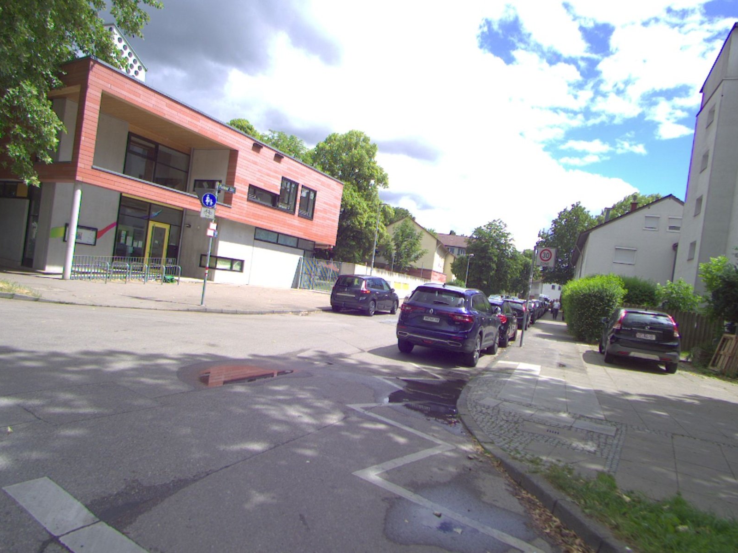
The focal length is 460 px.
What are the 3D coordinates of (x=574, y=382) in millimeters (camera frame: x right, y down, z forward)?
(4195, 2080, 9163)

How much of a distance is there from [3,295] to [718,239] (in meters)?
33.2

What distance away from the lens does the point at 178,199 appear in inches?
819

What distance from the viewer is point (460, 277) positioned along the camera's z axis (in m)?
70.0

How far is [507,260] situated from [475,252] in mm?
4720

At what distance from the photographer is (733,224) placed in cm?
2571

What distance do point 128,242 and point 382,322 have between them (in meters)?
14.0

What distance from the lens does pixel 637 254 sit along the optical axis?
36.5 m

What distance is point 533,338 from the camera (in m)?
18.0

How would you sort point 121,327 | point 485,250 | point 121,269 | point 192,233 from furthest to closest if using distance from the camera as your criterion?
point 485,250
point 192,233
point 121,269
point 121,327

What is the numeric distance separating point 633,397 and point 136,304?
40.6 ft

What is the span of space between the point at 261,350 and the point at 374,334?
193 inches

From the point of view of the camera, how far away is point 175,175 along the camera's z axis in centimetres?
2604

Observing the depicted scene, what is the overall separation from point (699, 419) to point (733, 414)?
1.42 m

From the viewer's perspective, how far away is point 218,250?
24.0m

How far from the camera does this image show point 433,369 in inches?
358

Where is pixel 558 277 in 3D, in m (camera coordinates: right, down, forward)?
(29.73, 0.10, 70.79)

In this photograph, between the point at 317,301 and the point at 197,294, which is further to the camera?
the point at 317,301

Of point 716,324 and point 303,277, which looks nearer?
point 716,324

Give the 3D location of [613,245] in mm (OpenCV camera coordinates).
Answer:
(20121, -2429, 37209)

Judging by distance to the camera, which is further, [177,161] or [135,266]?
[177,161]

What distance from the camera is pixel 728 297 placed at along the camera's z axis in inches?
580

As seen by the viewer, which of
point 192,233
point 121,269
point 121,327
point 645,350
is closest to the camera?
point 121,327
